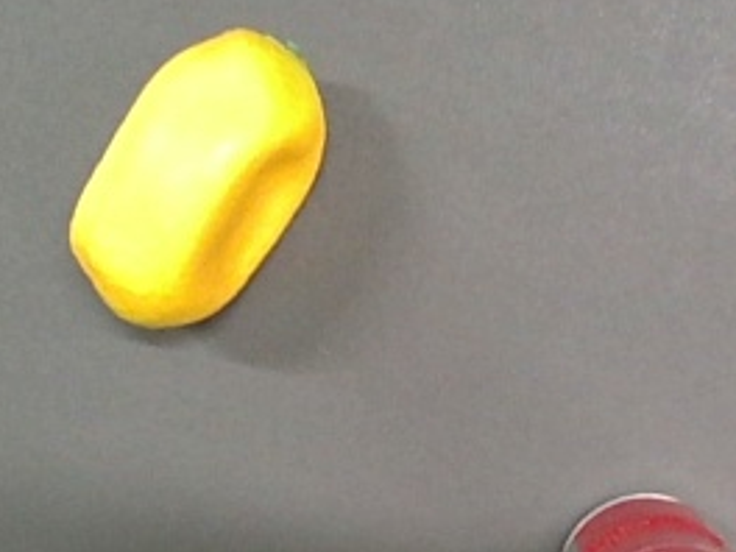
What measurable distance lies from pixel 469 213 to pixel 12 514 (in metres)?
0.16

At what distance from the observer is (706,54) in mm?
304

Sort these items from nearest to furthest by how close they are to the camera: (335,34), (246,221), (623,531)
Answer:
1. (623,531)
2. (246,221)
3. (335,34)

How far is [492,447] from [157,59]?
14.4 centimetres

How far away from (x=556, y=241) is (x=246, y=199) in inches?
3.40

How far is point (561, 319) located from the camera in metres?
0.31

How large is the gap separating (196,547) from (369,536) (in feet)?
0.17

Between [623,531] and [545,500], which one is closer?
[623,531]

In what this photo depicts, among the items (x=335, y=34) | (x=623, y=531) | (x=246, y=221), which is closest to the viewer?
(x=623, y=531)

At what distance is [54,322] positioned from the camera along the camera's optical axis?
329mm

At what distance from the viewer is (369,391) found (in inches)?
12.45

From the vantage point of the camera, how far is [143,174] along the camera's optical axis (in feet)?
0.92

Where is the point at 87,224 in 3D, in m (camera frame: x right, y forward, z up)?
(-0.068, 0.286, 0.012)

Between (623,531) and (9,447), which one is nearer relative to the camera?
(623,531)

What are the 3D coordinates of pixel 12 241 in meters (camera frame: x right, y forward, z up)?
(-0.099, 0.331, 0.008)

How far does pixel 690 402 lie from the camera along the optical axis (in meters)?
0.30

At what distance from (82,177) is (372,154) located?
0.269 feet

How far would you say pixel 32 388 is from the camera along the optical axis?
330 mm

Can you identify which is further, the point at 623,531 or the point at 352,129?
the point at 352,129

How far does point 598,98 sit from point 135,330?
0.486ft

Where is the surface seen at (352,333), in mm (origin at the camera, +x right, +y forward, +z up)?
(-4, 317, -17)

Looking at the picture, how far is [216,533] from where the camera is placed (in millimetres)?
322

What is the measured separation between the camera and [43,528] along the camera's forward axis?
0.33m
